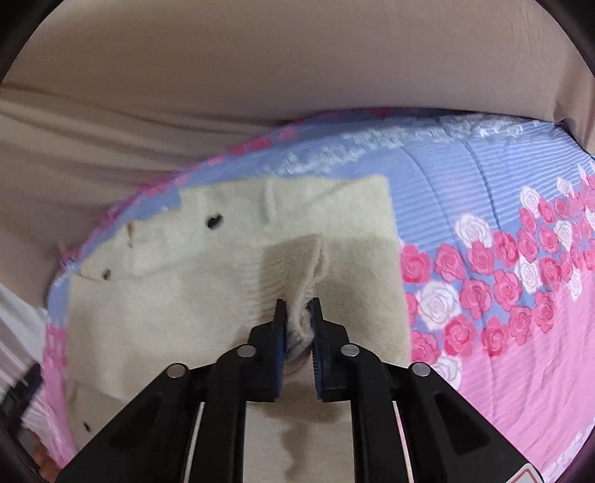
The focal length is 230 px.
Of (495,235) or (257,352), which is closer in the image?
(257,352)

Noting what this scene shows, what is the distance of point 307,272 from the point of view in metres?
0.128

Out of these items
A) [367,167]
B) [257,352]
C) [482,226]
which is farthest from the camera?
[367,167]

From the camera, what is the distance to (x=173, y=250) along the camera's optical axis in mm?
176

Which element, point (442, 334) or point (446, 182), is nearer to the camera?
point (442, 334)

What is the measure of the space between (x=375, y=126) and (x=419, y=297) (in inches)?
7.44

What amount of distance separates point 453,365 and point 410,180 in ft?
0.517

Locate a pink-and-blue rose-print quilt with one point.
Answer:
(502,222)

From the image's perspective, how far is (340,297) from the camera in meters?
0.131

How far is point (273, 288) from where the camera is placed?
13.9cm

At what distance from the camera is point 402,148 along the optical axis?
0.657ft

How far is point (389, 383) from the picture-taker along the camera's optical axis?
0.063 metres

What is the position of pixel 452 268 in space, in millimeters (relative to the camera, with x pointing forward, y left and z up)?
(142, -114, -14)

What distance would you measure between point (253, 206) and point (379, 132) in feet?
0.522

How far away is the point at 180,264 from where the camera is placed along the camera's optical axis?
16.9cm

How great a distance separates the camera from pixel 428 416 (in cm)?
4.2

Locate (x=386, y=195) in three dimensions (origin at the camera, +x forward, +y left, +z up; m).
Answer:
(0.161, -0.066, 0.040)
